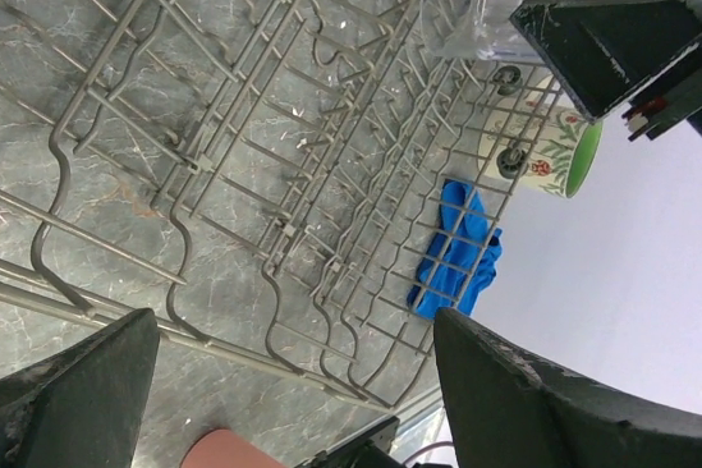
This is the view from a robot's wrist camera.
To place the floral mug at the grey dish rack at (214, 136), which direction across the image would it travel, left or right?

left

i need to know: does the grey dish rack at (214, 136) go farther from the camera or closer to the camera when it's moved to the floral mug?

farther

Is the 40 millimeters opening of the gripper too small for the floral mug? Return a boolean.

true

